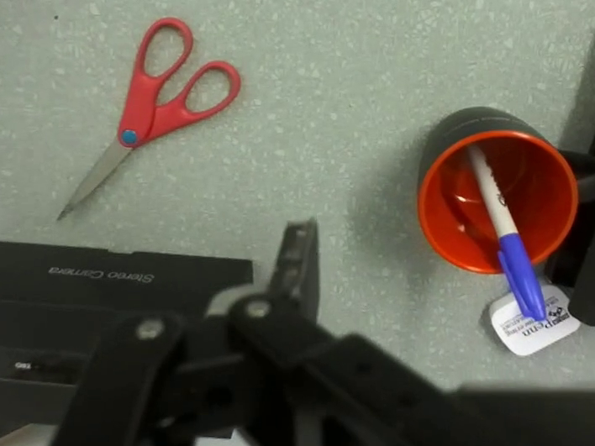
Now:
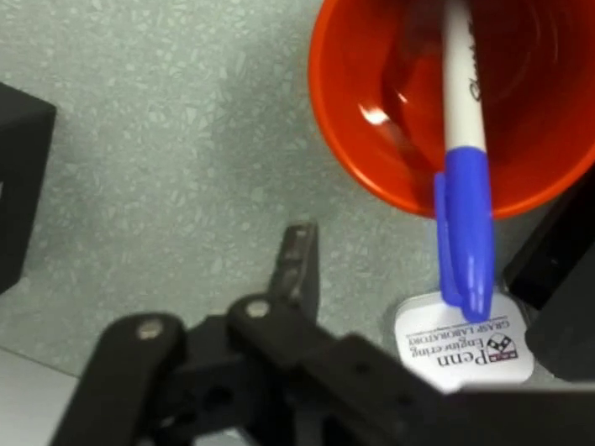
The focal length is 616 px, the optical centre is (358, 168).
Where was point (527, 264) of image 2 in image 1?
[556, 262]
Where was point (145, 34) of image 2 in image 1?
[294, 204]
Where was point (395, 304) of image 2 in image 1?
[486, 309]
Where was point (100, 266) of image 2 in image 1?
hidden
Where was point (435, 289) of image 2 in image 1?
[508, 292]
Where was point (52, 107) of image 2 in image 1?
[249, 261]
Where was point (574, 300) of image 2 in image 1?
[588, 283]
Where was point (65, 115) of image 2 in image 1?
[258, 263]
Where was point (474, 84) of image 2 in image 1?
[500, 196]
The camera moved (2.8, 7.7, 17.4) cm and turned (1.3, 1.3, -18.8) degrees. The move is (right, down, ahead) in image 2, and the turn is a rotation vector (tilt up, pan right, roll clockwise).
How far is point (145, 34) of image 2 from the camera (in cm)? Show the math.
Match in image 1: (294, 204)
Lens distortion: small
Corrected for the turn = (294, 204) rotated by (-1.3, -1.3, 18.8) degrees = (269, 193)
Parallax in y = 193 - 34 = 159 px
Pixels from centre = 193 - 168 = 25 px
Depth = (focal length * move down - pixels from centre * move ahead) / parallax = (616 * 7.7 - 25 * 17.4) / 159 = (4743.2 - 435) / 159 = 4308.2 / 159 = 27.1 cm
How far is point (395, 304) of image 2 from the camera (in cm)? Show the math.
Match in image 1: (486, 309)
Lens distortion: small
Corrected for the turn = (486, 309) rotated by (-1.3, -1.3, 18.8) degrees = (418, 355)
Parallax in y = 355 - 304 = 51 px
Pixels from centre = 355 - 168 = 187 px
Depth = (focal length * move down - pixels from centre * move ahead) / parallax = (616 * 7.7 - 187 * 17.4) / 51 = (4743.2 - 3253.8) / 51 = 1489.4 / 51 = 29.2 cm
